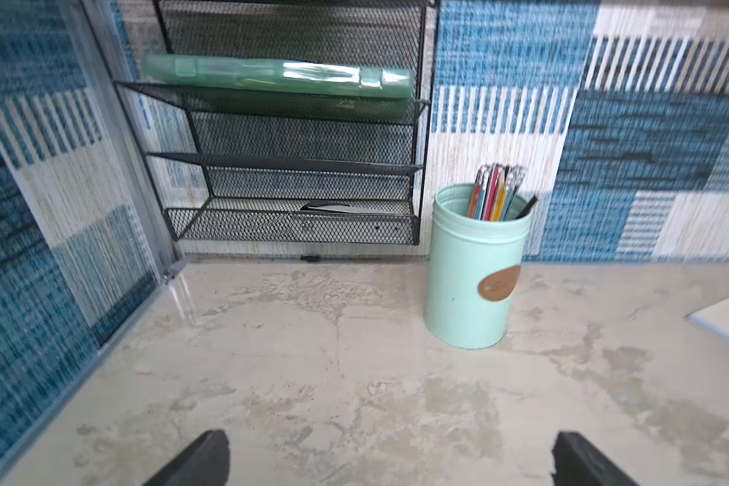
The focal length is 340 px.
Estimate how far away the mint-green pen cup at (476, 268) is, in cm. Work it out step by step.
Real span ≈ 9.6 cm
Edge pixels: (429, 257), (517, 278)
Span in the image = √((517 - 429)² + (278 - 257)²) = 90 px
Depth = focal length × real span / span in the image = 340 × 9.6 / 90 = 36.3 cm
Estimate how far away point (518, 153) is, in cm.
52.0
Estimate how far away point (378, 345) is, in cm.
40.3
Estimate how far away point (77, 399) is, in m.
0.339
